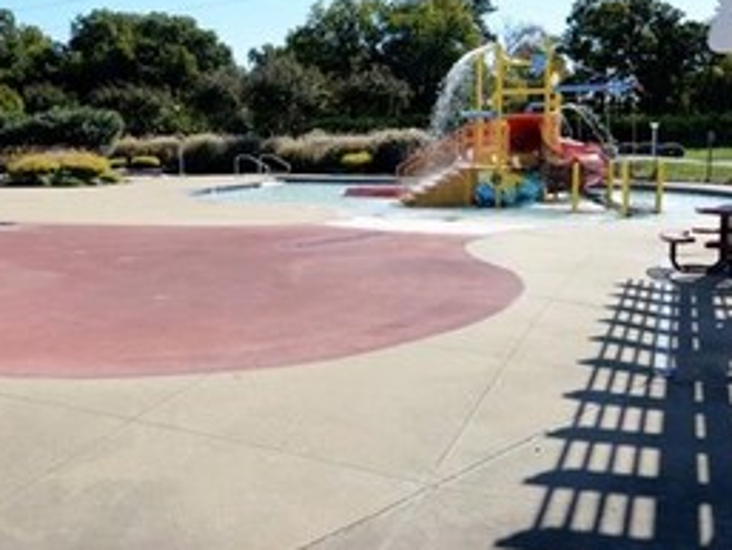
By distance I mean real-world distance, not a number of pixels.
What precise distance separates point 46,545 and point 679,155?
36.1m

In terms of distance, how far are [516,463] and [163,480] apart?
6.07ft

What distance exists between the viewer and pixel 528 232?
1393cm

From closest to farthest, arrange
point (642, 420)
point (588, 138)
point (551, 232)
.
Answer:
point (642, 420)
point (551, 232)
point (588, 138)

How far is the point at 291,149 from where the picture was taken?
32197 millimetres

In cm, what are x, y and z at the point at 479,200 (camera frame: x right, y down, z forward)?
(271, -179, 1962)

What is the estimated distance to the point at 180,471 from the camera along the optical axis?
14.5 ft

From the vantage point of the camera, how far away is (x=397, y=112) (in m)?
44.5

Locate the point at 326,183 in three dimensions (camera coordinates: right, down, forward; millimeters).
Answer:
(-1350, -3155, 28206)

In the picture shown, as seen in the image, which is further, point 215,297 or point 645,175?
point 645,175

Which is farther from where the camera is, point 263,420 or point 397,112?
point 397,112

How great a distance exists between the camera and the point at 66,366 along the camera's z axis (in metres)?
6.34

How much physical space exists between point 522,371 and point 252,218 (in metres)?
10.9

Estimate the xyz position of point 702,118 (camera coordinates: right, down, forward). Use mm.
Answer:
(16424, -7710, 40148)

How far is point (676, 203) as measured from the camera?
2000cm

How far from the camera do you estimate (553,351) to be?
21.6 ft

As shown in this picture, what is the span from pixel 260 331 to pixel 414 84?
42327 mm

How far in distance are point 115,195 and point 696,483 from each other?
1957 cm

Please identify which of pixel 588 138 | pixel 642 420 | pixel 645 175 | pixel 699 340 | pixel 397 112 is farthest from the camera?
pixel 397 112

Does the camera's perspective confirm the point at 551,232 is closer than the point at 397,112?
Yes

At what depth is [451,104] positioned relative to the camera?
31878mm

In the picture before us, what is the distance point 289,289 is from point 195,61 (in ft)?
160

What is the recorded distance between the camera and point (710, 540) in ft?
11.8
